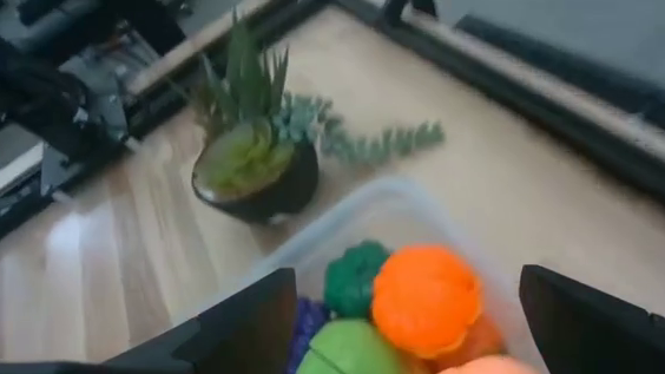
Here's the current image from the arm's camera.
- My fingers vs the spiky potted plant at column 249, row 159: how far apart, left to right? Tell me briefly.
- For the spiky potted plant at column 249, row 159: 9.7 centimetres left.
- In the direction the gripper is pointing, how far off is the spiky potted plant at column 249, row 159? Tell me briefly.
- That'd be 16.7 centimetres.
